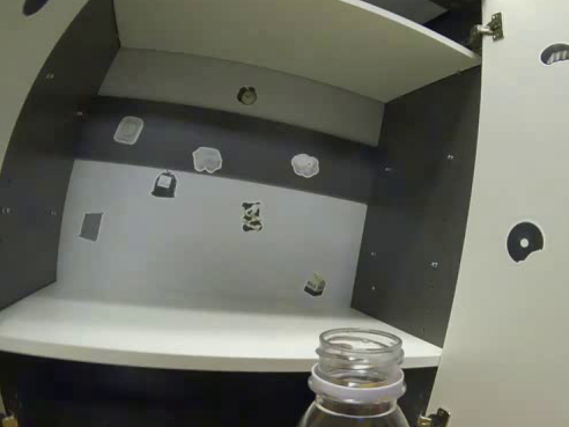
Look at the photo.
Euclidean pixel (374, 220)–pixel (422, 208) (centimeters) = 13
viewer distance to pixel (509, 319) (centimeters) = 28
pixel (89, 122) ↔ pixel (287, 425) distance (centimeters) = 60
